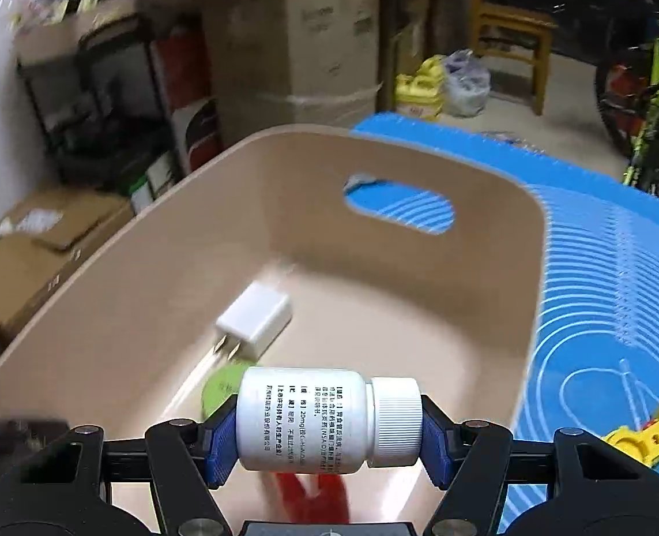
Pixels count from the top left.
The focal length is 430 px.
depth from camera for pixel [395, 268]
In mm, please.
318mm
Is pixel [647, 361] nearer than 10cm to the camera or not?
No
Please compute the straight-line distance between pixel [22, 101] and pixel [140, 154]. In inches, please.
15in
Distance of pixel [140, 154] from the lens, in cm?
93cm
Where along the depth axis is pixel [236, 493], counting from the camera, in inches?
9in
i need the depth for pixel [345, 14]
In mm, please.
881mm
